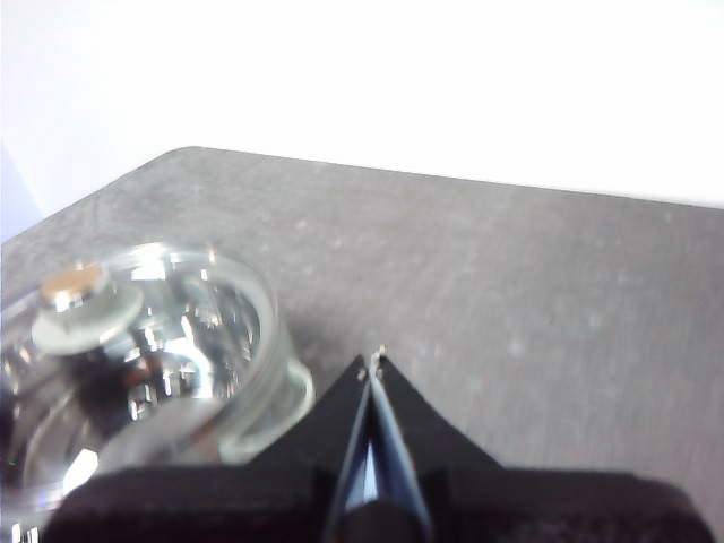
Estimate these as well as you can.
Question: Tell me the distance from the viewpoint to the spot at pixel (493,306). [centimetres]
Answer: roughly 55.1 cm

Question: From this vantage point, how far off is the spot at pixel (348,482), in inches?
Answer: roughly 3.6 in

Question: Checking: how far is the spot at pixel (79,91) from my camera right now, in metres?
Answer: roughly 1.046 m

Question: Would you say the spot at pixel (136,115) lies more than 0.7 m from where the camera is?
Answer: yes

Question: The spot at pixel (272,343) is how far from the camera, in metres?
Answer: roughly 0.346 m

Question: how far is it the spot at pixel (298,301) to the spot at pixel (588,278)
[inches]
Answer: roughly 13.0 in

